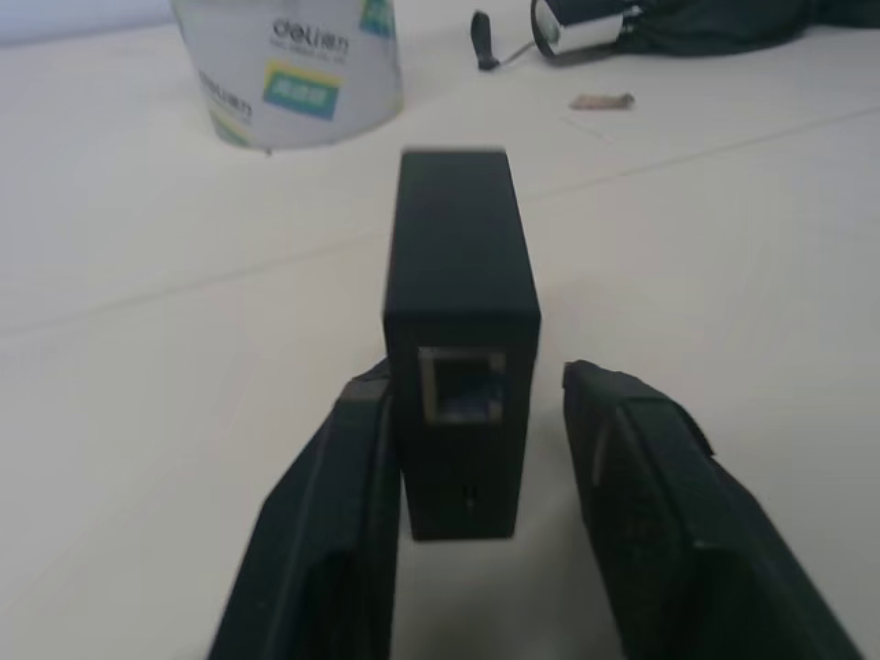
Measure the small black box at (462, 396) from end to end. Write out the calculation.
True size ~ 7.0 cm
Edges: (462, 151), (462, 538)
Apparent size = 538 - 151 = 387 px
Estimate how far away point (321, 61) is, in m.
0.214
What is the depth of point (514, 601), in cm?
7.9
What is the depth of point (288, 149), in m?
0.241
